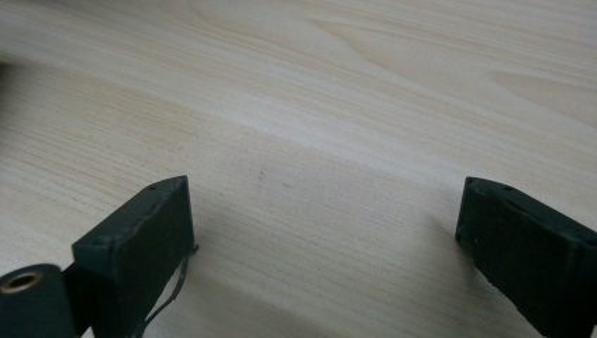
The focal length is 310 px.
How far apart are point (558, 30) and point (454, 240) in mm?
130

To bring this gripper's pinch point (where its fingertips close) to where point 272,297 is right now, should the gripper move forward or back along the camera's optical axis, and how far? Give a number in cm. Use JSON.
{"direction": "back", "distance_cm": 2.1}

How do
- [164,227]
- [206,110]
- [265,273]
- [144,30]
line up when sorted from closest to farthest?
1. [164,227]
2. [265,273]
3. [206,110]
4. [144,30]

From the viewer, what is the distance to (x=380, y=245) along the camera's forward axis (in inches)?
3.91

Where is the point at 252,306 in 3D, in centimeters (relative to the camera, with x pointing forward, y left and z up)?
(9.1, 1.3, -4.1)

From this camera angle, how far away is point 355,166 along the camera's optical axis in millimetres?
113

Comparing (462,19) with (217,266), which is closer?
(217,266)

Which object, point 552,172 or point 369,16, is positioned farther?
point 369,16

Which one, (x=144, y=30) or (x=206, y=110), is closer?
(x=206, y=110)

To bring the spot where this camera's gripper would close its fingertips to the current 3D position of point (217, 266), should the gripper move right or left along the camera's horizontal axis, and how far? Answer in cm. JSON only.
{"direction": "left", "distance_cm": 3.4}

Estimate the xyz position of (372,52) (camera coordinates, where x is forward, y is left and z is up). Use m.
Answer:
(0.142, -0.035, 0.054)

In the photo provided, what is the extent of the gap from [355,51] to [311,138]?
0.053 metres

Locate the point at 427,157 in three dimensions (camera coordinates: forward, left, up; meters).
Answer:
(0.116, -0.049, 0.005)

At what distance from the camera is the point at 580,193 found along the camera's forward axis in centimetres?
10.9

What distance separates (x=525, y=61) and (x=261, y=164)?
13.1cm

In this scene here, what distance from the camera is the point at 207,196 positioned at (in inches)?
4.22

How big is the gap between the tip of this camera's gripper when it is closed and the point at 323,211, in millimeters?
10

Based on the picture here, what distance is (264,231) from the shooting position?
0.101m

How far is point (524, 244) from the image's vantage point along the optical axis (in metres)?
0.066

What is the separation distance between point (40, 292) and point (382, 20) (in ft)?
0.536

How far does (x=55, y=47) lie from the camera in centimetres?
14.2

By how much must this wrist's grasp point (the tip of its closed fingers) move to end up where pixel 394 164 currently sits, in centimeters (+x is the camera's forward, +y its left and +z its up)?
(0.2, -2.7, 1.0)

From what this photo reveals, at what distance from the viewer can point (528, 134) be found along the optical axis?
0.121 m

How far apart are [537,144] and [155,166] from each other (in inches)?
5.77

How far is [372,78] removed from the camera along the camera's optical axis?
134 mm

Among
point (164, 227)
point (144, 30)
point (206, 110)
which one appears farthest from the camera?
point (144, 30)
